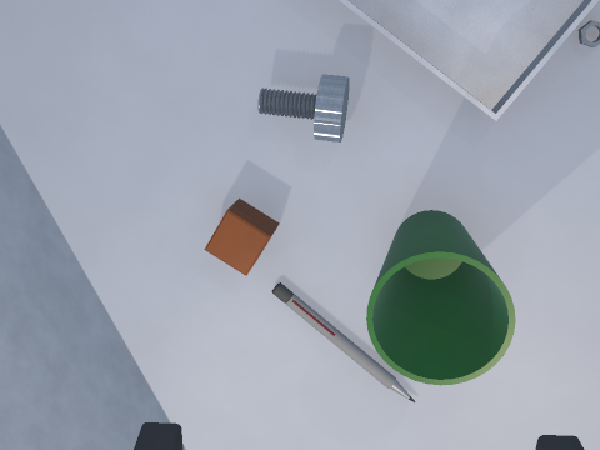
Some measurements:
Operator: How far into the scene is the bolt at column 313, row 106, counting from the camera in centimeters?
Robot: 37.0 cm
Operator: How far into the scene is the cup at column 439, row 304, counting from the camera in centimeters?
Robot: 37.8 cm
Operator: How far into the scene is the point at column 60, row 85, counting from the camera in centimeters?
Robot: 41.8 cm
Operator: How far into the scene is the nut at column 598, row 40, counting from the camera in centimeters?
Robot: 35.3 cm
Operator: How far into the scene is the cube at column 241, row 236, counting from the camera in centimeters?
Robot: 39.3 cm
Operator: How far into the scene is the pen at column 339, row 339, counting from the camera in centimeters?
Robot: 42.7 cm
